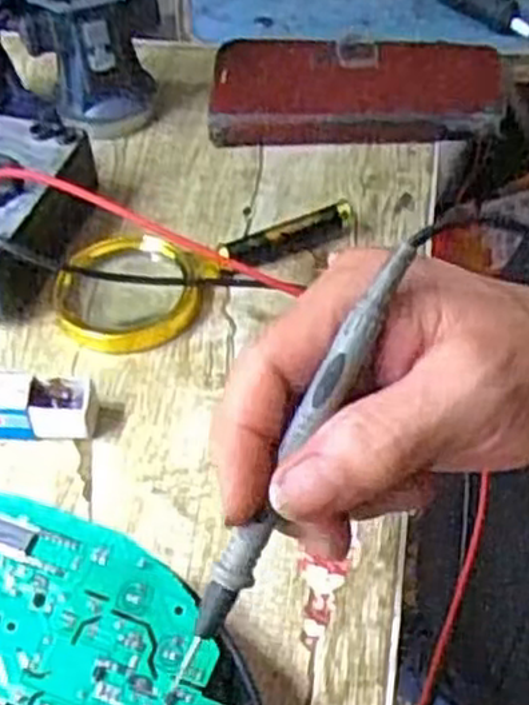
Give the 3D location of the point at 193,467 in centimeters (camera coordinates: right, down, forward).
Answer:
(-3.0, 5.0, 39.5)

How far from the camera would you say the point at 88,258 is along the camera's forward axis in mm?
479

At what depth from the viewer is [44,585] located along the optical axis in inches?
12.31

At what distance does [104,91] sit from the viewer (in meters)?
0.551

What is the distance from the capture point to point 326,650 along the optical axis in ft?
1.085

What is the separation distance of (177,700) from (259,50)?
0.422m

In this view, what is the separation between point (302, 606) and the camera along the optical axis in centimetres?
34.3

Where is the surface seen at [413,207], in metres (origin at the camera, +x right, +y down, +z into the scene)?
(0.080, -0.074, 0.512)

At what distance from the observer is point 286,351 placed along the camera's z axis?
0.273 metres

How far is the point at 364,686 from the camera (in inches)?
12.58

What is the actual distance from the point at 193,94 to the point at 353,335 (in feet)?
1.166

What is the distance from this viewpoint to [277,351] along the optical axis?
272 mm

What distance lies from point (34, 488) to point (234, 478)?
164 mm

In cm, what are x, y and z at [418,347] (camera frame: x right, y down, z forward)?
(4.6, 0.0, 27.6)

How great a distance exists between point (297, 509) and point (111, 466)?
6.38 inches

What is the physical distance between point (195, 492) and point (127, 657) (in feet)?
0.327

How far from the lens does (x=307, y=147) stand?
1.797 feet
